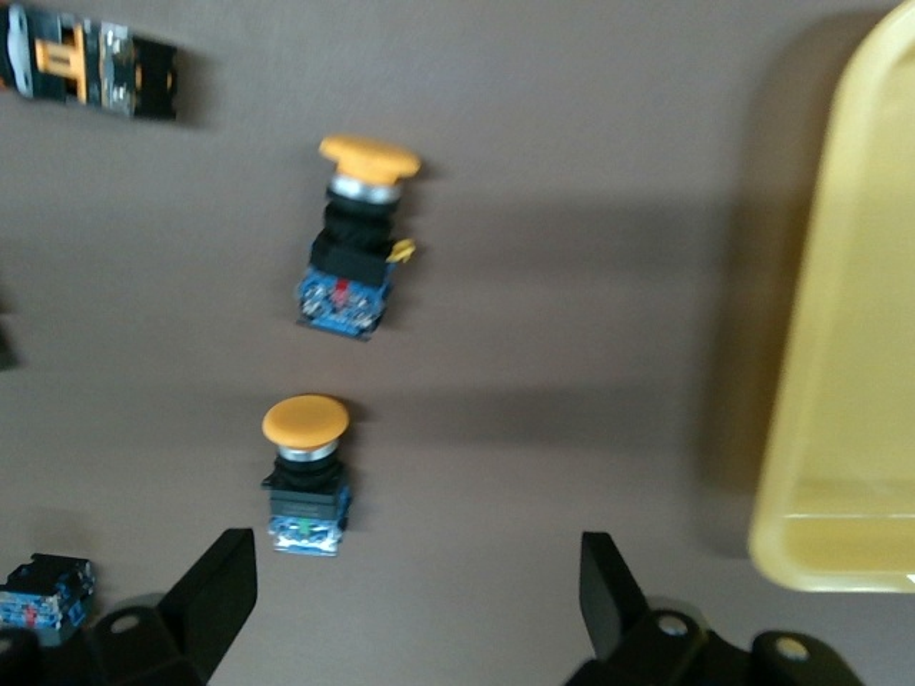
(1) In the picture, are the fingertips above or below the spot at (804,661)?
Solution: above
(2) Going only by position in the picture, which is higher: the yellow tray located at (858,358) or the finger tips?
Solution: the yellow tray located at (858,358)
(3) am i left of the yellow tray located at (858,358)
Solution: yes
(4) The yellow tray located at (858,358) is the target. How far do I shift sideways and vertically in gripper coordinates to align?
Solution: right: 19.8 cm; up: 4.3 cm
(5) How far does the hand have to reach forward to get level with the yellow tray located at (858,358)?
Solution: 9.7 cm
